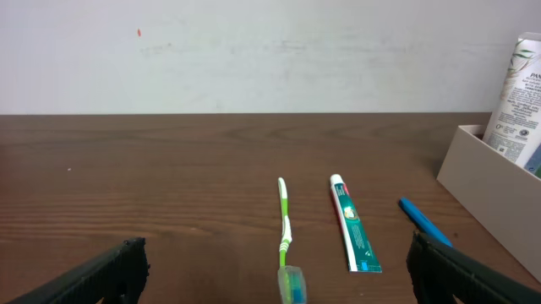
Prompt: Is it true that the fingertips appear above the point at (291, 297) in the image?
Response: yes

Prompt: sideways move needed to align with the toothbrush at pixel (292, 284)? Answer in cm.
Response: right 1.9

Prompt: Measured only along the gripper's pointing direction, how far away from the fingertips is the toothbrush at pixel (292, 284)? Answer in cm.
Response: 10.2

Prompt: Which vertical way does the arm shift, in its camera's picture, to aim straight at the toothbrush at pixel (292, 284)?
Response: down

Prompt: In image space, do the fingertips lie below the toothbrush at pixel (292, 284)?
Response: no

